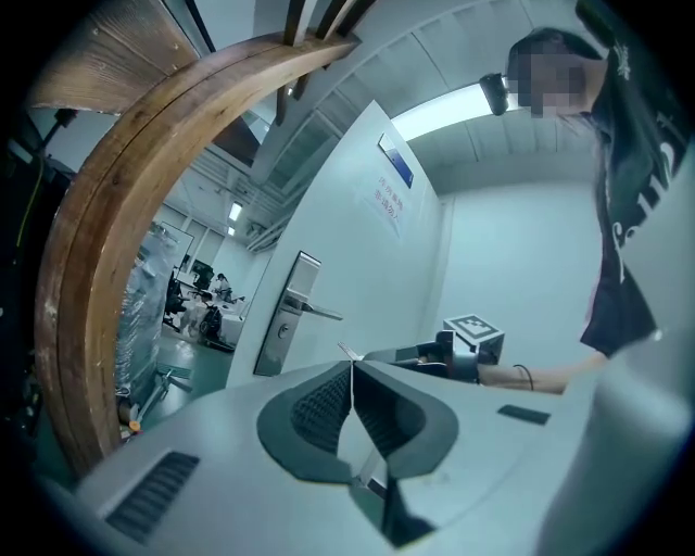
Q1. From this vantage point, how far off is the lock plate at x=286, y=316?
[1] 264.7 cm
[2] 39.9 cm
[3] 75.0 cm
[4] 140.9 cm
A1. [2]

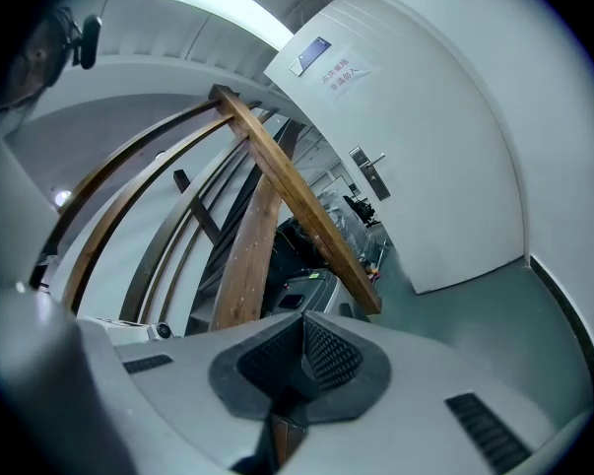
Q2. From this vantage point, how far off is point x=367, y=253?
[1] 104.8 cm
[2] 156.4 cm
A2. [2]

